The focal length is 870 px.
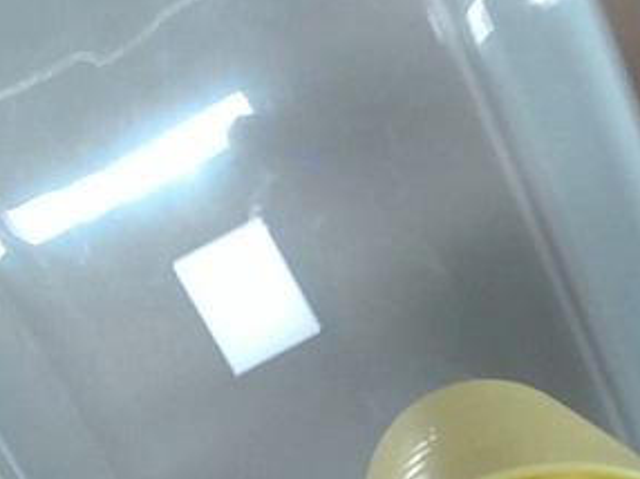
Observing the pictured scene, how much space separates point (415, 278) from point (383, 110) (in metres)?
0.059

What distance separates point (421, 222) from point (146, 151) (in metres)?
0.098

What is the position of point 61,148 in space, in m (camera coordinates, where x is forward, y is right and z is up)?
(0.307, -0.087, 0.030)

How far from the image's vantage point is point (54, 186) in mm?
308

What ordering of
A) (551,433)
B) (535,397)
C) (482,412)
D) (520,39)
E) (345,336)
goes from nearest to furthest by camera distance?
(551,433), (482,412), (535,397), (520,39), (345,336)

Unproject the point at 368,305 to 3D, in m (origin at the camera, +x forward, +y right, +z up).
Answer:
(0.310, 0.018, -0.024)

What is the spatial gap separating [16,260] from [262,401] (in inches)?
3.87

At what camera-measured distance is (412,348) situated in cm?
31.1

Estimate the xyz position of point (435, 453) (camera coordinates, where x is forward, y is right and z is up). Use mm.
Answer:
(165, 22, -42)

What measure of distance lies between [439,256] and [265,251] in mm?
62

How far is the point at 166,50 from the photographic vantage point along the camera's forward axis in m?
0.303

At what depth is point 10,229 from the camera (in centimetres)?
31.0

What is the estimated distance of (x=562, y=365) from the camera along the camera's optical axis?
31.1 centimetres

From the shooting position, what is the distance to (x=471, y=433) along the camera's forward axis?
0.171 metres

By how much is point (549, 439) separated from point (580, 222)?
0.511 ft

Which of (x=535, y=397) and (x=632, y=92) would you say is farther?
(x=632, y=92)

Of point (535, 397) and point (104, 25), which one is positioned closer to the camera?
point (535, 397)

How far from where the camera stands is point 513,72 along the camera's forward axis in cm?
29.8

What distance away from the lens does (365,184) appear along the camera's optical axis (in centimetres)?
30.6

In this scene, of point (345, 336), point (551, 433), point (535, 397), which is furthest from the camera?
point (345, 336)

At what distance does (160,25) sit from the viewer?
30.2 cm

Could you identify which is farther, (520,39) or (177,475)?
(177,475)

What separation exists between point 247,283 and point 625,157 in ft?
0.448
